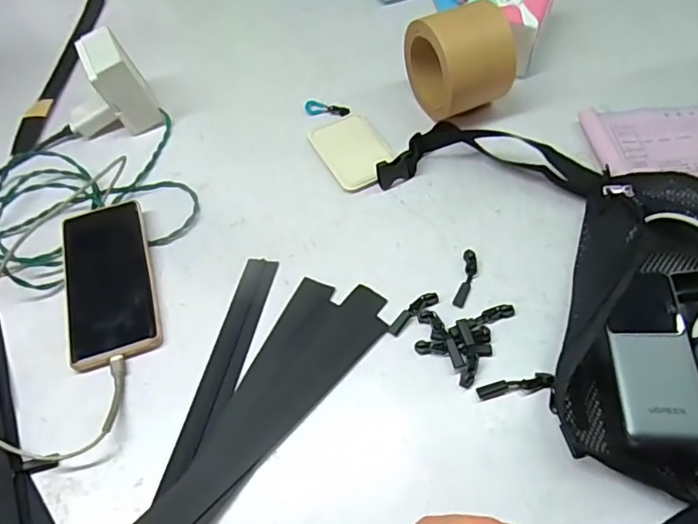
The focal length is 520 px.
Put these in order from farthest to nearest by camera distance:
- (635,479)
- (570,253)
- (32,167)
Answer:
(32,167) → (570,253) → (635,479)

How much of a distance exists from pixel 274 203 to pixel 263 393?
203 millimetres

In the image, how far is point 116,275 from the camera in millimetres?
467

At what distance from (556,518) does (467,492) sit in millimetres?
60

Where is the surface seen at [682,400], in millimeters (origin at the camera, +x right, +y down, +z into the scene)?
(216, 90, 335)

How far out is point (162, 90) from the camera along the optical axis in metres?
0.64

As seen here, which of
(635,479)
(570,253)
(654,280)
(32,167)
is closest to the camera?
(635,479)

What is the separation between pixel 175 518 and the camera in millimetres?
364

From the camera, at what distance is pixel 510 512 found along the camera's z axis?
35.2cm

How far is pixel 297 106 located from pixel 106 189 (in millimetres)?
240

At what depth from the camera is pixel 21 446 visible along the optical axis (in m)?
0.40

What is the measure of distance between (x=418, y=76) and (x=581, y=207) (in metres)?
0.23

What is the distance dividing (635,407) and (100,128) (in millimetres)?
605

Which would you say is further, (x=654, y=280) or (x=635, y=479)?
(x=654, y=280)

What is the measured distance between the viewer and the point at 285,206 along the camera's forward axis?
52.6 centimetres

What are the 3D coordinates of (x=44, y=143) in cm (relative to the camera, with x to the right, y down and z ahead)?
(-35.2, -13.7, 59.7)

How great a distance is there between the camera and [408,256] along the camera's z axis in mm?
479

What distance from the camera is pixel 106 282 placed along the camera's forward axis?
0.46 m

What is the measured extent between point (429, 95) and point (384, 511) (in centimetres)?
41.0

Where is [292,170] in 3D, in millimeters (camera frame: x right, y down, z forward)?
(-61, -99, 557)

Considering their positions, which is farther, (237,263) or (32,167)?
(32,167)

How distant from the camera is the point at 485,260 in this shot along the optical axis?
1.530ft

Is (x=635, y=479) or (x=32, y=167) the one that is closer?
(x=635, y=479)
